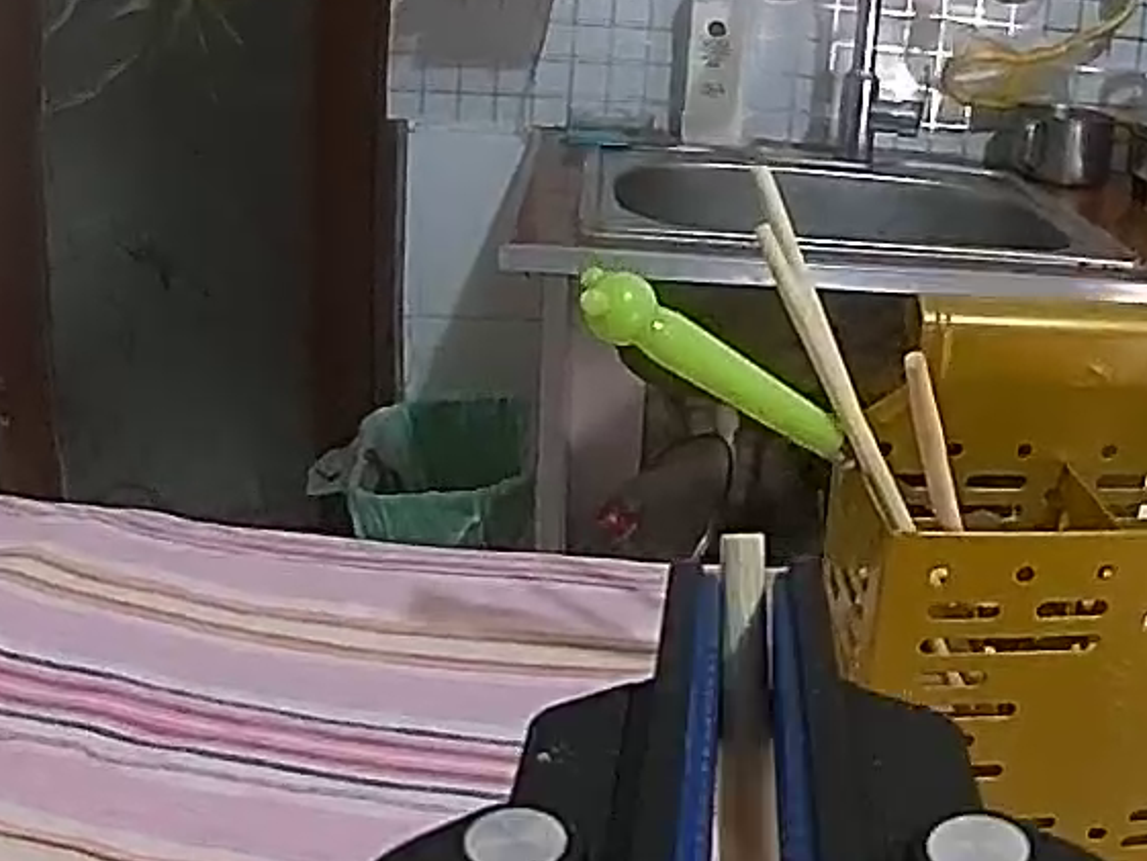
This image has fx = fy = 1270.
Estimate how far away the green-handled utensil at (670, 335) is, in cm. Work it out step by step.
True size ≈ 7.6 cm
Opposite edges: (579, 287), (834, 422)
Size in pixels = √((834 - 579)² + (422 - 287)²) = 289 px
Depth = focal length × true size / size in pixels = 1270 × 7.6 / 289 = 33.4 cm
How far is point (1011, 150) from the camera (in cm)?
158.1
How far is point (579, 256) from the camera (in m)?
1.025
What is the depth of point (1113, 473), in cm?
39.0
